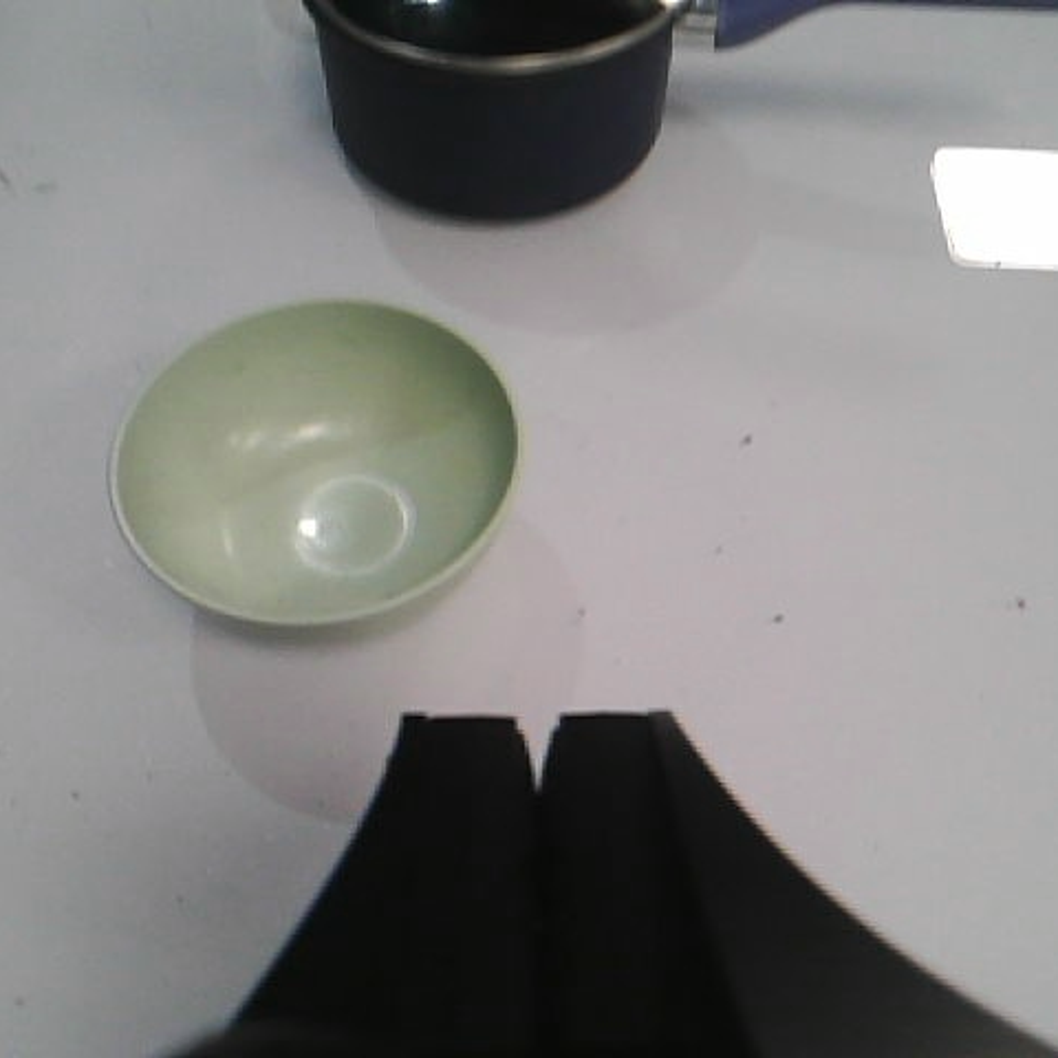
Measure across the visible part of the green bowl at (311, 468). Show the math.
Physical size ≈ 13.3 cm
Opposite edges: (111, 463), (516, 463)
Size in pixels = 516 − 111 = 405 px
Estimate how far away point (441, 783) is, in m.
0.10
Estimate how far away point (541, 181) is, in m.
0.47
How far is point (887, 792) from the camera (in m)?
0.36
